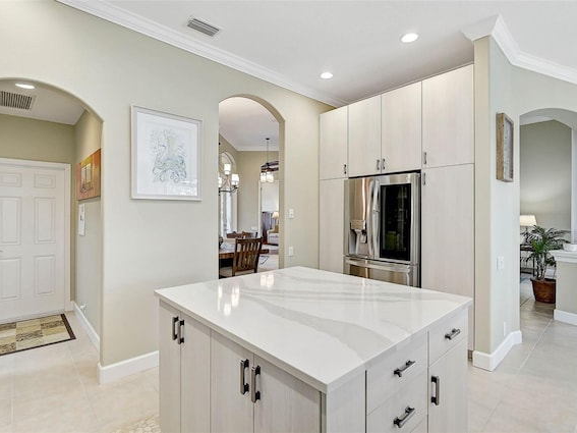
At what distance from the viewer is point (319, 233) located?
4.14 meters

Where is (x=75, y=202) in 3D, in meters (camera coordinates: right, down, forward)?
(-2.95, -0.20, 4.39)

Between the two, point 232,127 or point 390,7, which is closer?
point 390,7

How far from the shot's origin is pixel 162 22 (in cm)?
262

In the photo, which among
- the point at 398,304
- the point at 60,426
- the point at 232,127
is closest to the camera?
the point at 398,304

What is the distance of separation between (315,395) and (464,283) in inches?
96.3

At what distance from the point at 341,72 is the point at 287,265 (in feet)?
7.54

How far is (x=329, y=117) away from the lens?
399cm

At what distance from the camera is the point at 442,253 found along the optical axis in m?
2.95

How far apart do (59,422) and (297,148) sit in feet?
10.7

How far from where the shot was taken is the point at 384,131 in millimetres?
3379

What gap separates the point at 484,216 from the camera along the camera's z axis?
2.66 m

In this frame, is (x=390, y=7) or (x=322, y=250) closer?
(x=390, y=7)

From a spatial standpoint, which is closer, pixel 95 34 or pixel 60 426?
pixel 60 426

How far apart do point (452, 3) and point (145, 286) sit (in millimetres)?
3313

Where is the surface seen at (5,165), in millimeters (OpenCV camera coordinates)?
(-3554, -638, 3992)

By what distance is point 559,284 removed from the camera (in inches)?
154

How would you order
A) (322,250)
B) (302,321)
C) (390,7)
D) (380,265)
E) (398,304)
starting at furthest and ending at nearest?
(322,250) → (380,265) → (390,7) → (398,304) → (302,321)

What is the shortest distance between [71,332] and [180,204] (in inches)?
86.8

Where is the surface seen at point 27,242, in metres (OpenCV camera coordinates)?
(-3.41, 0.35, 4.15)

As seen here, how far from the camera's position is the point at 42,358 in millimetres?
2961

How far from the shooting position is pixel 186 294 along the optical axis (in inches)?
67.4

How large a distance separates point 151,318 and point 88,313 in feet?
5.03
